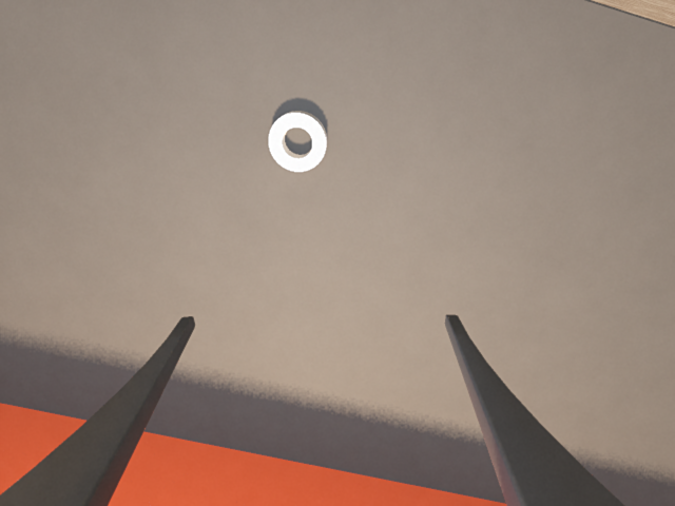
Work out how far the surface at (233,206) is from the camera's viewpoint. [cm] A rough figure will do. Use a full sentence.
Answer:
Along the camera's viewing axis, the surface at (233,206) is 45 centimeters out.
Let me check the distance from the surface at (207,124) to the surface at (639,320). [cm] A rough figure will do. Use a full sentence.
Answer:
The distance separating the surface at (207,124) and the surface at (639,320) is roughly 58 centimeters.
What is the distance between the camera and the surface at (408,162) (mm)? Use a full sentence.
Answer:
The surface at (408,162) lies at roughly 421 millimeters from the camera.
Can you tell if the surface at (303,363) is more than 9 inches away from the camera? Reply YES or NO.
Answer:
YES.
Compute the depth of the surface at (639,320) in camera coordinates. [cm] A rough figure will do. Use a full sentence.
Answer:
The surface at (639,320) lies at roughly 50 centimeters from the camera.
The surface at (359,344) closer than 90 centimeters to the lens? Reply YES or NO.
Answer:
YES.
